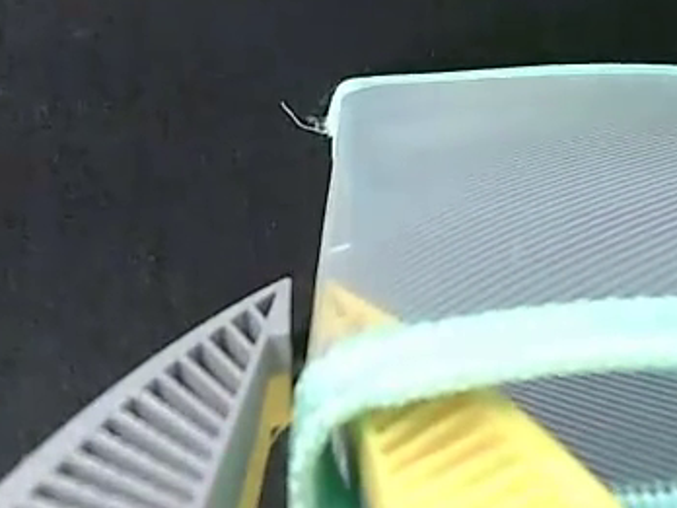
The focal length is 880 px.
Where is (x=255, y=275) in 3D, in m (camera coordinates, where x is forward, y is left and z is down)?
(0.288, 0.027, 0.007)

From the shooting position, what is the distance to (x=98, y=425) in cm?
9.7

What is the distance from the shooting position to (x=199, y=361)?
112 millimetres

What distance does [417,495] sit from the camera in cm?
9.4

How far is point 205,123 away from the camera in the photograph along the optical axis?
0.28m

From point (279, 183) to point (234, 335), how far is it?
17.2cm

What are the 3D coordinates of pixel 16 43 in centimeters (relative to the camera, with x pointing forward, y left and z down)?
(26.9, 9.9, -6.5)

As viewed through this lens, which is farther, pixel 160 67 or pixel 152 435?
pixel 160 67

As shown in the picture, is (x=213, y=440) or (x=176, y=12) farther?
(x=176, y=12)

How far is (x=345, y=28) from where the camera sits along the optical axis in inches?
10.91

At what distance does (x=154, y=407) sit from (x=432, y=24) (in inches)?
8.23

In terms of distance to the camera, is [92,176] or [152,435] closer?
[152,435]

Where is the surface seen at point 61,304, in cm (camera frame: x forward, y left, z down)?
(28.1, 8.7, 1.5)

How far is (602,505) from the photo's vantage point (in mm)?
86

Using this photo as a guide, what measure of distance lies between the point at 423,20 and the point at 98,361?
0.15 m

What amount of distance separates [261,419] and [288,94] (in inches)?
7.19

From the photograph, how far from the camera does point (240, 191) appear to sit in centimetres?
28.5

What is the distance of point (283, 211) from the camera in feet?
0.94

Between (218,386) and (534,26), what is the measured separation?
8.51 inches

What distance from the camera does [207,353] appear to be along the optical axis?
0.11 metres

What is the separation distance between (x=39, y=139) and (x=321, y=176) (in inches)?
3.48
